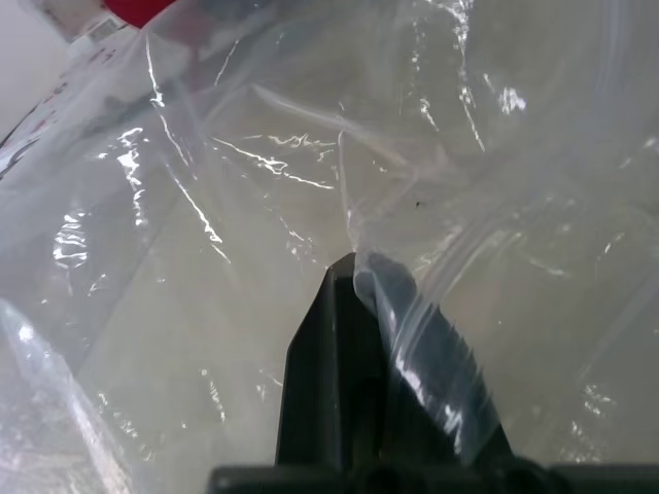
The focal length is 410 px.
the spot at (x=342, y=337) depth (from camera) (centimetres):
6.7
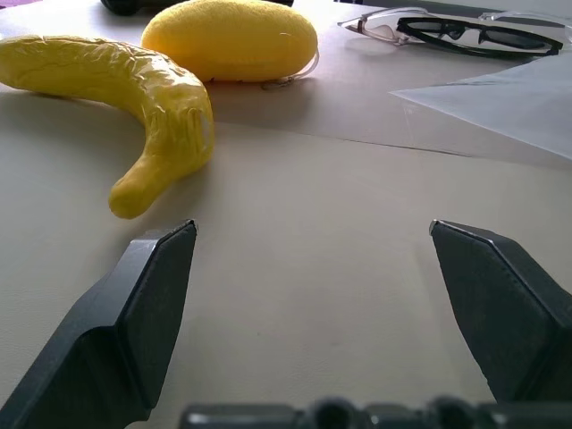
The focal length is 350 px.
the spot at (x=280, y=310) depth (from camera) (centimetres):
10.7
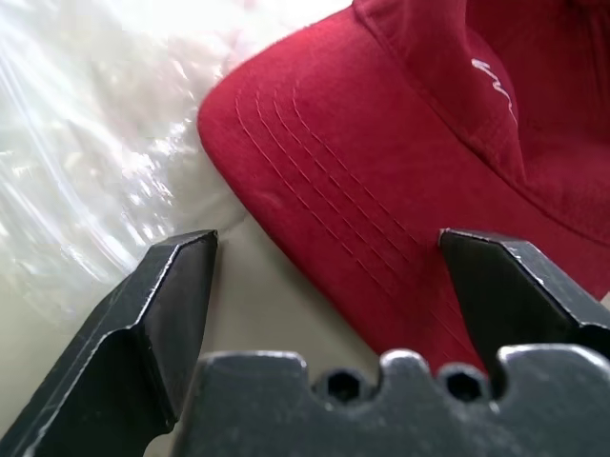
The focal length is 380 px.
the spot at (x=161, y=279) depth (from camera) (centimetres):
6.7
